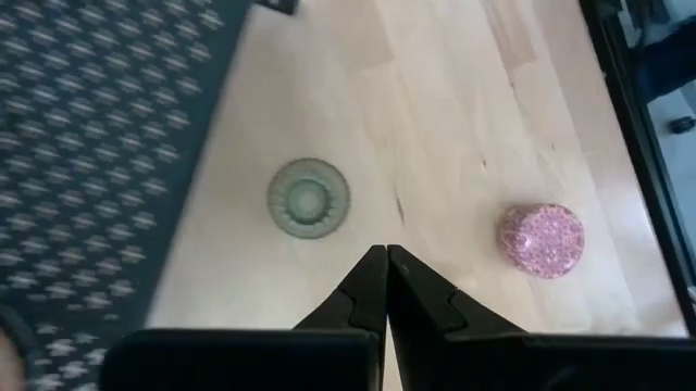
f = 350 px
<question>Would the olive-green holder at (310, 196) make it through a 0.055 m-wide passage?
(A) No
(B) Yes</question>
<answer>A</answer>
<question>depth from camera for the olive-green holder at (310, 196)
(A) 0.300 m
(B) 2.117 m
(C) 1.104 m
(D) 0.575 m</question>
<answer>A</answer>
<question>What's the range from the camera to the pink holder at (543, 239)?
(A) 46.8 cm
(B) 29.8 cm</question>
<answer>B</answer>
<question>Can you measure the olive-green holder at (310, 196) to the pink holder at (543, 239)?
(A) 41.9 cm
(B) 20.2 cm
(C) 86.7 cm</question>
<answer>B</answer>
